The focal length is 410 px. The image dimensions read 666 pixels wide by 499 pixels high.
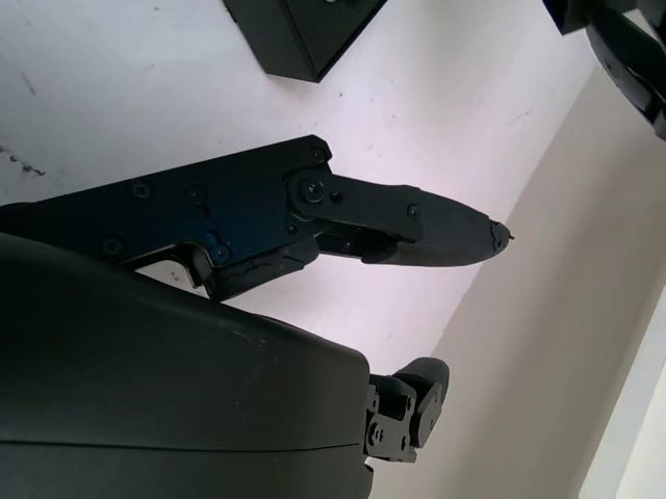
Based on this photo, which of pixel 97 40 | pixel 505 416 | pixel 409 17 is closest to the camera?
pixel 97 40

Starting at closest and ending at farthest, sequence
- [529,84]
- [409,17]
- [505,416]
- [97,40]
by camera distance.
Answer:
[97,40], [409,17], [529,84], [505,416]

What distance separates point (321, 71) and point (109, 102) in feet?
0.301

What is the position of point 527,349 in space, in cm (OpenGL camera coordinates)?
(37.5, -20.1, -82.3)

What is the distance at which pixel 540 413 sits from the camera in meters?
0.742

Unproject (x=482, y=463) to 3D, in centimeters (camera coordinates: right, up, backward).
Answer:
(25.4, -38.4, -73.4)

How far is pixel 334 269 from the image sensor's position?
33.5 centimetres

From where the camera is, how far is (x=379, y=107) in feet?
0.991

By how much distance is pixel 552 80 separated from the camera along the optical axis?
60.8cm

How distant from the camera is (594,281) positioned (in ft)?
2.715

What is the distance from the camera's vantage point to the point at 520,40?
0.464m

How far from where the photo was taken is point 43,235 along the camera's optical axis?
0.208ft

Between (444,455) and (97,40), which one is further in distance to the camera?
(444,455)

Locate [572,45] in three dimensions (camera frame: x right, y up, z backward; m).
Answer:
(0.354, 0.315, -0.621)

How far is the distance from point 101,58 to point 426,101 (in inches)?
10.35

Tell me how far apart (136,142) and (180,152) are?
0.069 ft

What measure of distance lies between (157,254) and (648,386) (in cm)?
77.8

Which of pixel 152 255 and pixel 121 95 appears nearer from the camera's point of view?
pixel 152 255

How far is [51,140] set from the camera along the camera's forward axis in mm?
152

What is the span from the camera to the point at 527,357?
2.673 feet

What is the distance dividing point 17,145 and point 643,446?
92.3 cm

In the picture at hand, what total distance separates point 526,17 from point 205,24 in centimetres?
41.9

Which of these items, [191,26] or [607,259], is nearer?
[191,26]
